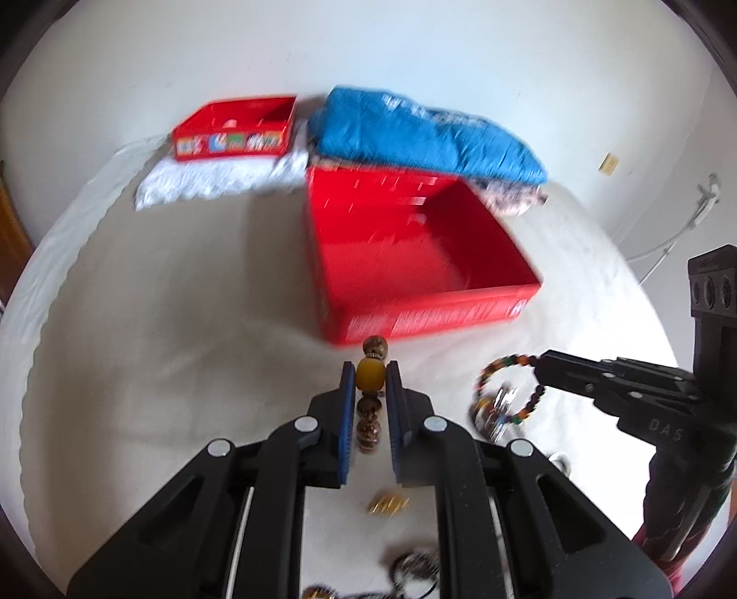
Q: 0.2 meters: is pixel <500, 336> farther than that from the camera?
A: yes
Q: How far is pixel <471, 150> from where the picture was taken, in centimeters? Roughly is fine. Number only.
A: 43
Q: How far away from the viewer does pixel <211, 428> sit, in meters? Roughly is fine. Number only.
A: 0.20
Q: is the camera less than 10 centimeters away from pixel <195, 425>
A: no
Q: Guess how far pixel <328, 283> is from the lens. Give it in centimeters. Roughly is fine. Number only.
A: 23
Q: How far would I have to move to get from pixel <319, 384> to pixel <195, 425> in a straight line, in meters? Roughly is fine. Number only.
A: 0.12
